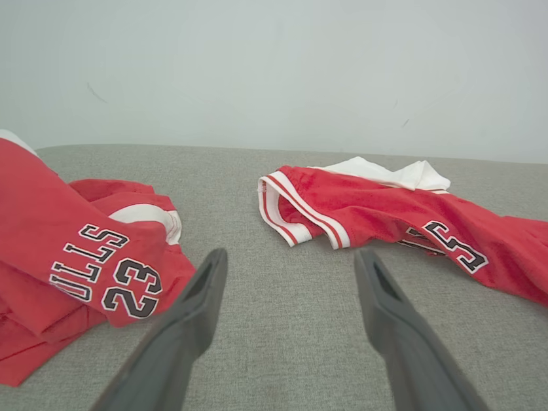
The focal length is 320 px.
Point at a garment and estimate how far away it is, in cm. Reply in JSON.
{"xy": [24, 257], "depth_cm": 17.2}
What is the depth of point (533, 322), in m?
0.257
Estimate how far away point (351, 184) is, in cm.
30.4
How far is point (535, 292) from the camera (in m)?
0.266
